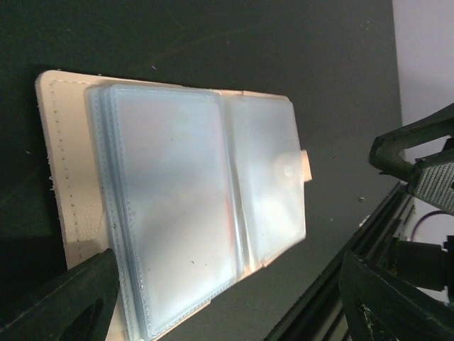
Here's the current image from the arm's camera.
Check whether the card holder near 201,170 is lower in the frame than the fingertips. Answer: no
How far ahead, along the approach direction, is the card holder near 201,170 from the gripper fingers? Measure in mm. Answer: 46 mm
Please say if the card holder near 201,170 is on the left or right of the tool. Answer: left
